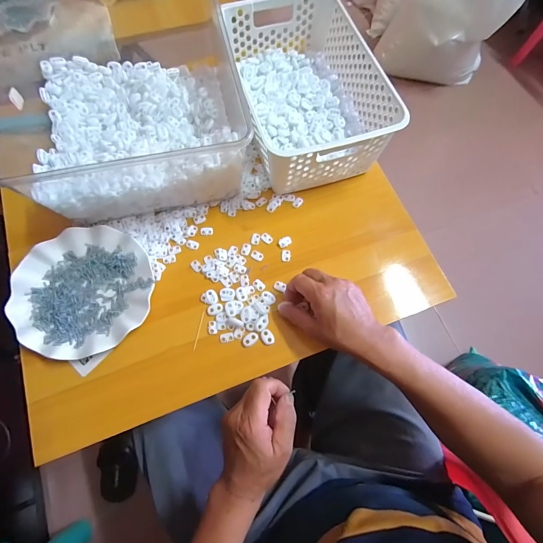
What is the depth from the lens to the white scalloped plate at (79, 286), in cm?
42.2
